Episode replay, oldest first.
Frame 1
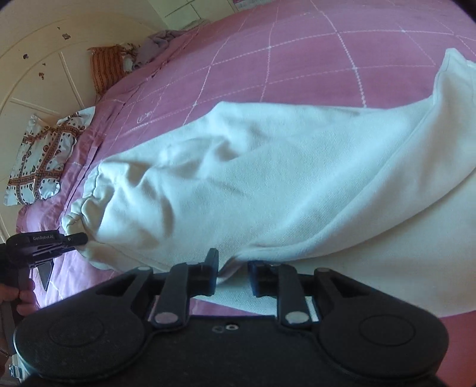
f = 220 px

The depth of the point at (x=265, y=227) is 19.2 cm.
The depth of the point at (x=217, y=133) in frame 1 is 29.5 cm.
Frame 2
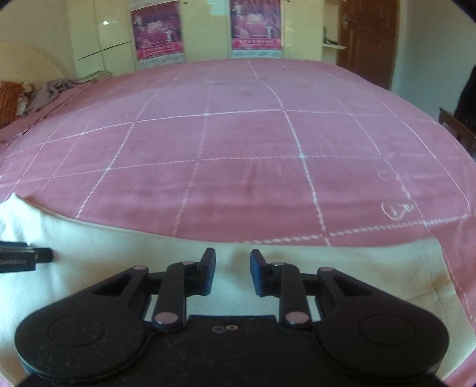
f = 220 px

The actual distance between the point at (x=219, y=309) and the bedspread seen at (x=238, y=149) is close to 23.9 cm.
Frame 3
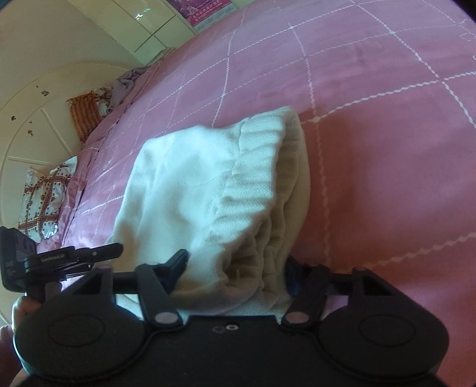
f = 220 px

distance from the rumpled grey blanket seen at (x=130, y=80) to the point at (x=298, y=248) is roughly 143.1 cm
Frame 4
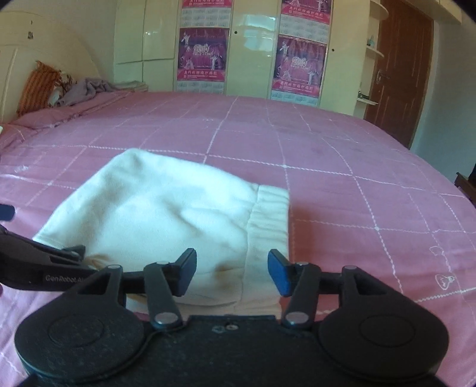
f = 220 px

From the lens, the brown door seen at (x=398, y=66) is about 157.2 cm away.
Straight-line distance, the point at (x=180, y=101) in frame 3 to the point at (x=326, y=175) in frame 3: 41.1 cm.
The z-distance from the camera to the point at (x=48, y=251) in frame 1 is 21.3 cm.
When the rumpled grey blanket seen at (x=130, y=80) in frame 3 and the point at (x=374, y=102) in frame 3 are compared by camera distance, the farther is the rumpled grey blanket seen at (x=130, y=80) in frame 3.
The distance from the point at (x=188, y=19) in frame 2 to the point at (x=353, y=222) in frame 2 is 177.4 cm.
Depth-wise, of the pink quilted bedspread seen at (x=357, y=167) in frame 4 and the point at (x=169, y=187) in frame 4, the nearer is the point at (x=169, y=187) in frame 4.
